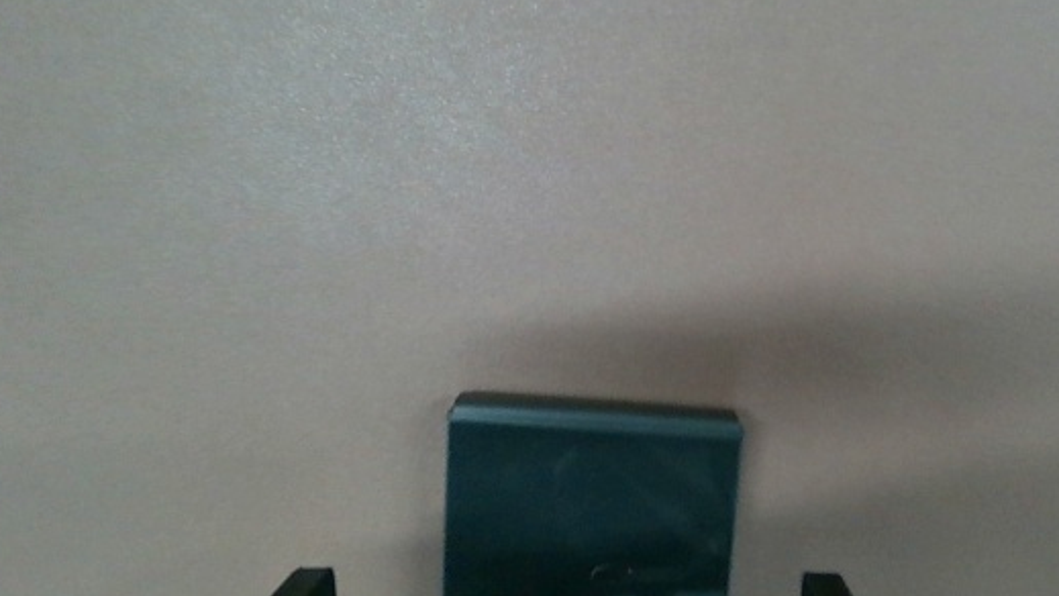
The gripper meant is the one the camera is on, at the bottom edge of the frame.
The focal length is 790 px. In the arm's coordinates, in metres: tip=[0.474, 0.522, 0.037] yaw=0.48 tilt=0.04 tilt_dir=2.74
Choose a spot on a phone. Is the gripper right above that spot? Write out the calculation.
Phone: pixel (590, 560)
Spot straight below the gripper: (585, 538)
Offset right in the picture ≈ 0.001 m
Offset up in the picture ≈ -0.005 m
Picture right, in the arm's axes = (cos(yaw), sin(yaw)) = (cos(0.48), sin(0.48)) = (0.887, 0.462)
Picture up, in the arm's axes = (-sin(yaw), cos(yaw)) = (-0.462, 0.887)
Move = offset right × picture right + offset up × picture up = 0.001 × (0.887, 0.462) + (-0.005) × (-0.462, 0.887) = (0.003, -0.004) m
Goal = tip + move = (0.474, 0.522) + (0.003, -0.004) = (0.477, 0.518) m
Length of the move = √(0.003² + (-0.004)²) = 0.005 m
Lined up (within 0.02 m)? 0.005 < 0.02, so yes
